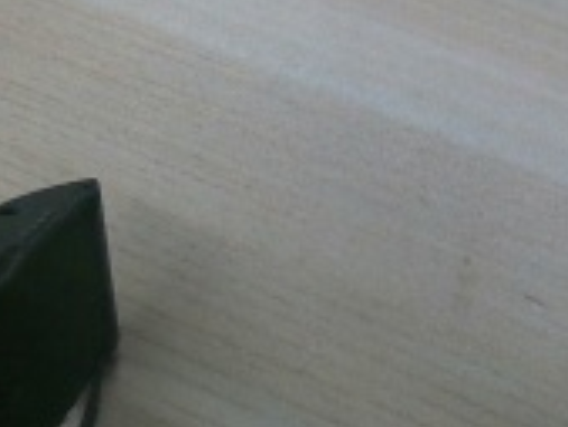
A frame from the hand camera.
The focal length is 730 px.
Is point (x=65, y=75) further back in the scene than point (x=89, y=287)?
Yep
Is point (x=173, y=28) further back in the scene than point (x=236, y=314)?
Yep
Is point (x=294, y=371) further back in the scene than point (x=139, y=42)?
Nope
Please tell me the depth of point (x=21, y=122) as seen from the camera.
Somewhere near 119mm.
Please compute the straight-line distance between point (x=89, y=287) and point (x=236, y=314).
Roughly 25mm in a straight line.
